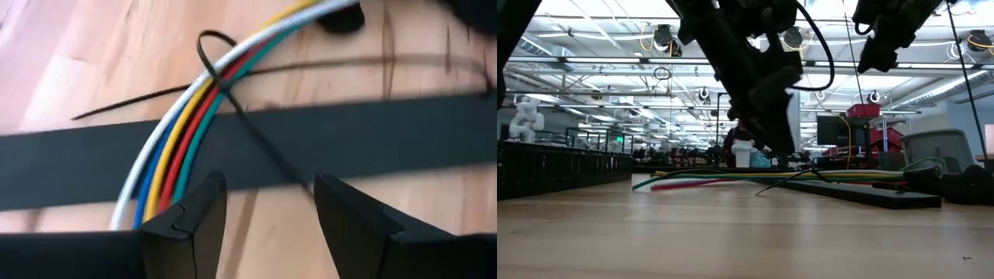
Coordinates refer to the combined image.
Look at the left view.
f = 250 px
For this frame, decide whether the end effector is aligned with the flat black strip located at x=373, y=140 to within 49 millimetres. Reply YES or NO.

NO

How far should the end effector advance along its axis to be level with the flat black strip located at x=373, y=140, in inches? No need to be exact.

approximately 2 inches

